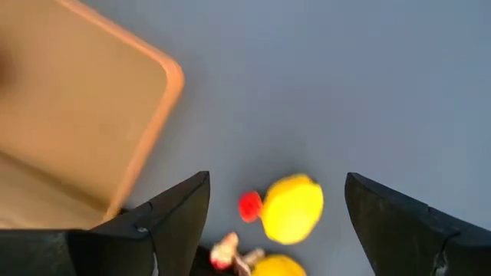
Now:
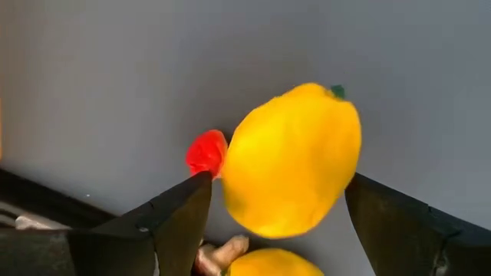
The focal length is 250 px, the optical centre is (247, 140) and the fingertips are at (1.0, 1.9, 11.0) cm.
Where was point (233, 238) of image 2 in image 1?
[255, 248]
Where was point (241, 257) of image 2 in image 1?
[262, 258]
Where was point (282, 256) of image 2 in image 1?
[284, 260]
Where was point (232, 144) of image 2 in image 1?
[267, 203]
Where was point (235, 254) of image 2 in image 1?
[258, 256]
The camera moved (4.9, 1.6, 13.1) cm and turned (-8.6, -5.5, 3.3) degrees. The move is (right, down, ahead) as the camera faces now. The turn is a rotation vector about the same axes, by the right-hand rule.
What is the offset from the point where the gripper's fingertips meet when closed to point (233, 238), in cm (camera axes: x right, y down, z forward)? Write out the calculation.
Match in image 1: (255, 248)
Lens distortion: small
Without the rotation = (255, 248) rotated by (8.6, 5.5, -3.3) degrees = (283, 205)
Shift in x = 283 - 233 = 50 px
Pixels from centre = 283 - 247 = 36 px
Depth = (focal length · move right - pixels from centre · move ahead) / shift = (250 · 4.9 - 36 · 13.1) / 50 = (1225 - 471.6) / 50 = 753.4 / 50 = 15.1 cm
Right of the camera = (x - centre x) · depth / focal length = (233 - 247) · 15.1 / 250 = -0.8 cm
Down from the camera = (y - centre y) · depth / focal length = (238 - 140) · 15.1 / 250 = 5.9 cm
From the fingertips = (right, down, depth) - fingertips = (-0.8, 5.9, 15.1) - (1.0, 1.9, 11.0) = (-1.8, 4.0, 4.1) cm
Between the fingers? no
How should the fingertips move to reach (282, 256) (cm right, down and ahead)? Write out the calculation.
Match in image 1: (284, 260)
Lens distortion: small
Without the rotation = (284, 260) rotated by (8.6, 5.5, -3.3) degrees = (312, 216)
Shift in y = 216 - 256 = -40 px
Pixels from centre = 216 - 140 = 76 px
Depth = (focal length · move down - pixels from centre · move ahead) / shift = (250 · 1.6 - 76 · 13.1) / (-40) = (400 - 995.6) / (-40) = -595.6 / (-40) = 14.9 cm
Right of the camera = (x - centre x) · depth / focal length = (282 - 247) · 14.9 / 250 = 2.1 cm
Down from the camera = (y - centre y) · depth / focal length = (256 - 140) · 14.9 / 250 = 6.9 cm
From the fingertips = (right, down, depth) - fingertips = (2.1, 6.9, 14.9) - (1.0, 1.9, 11.0) = (1.1, 5.0, 3.9) cm
Between the fingers? no
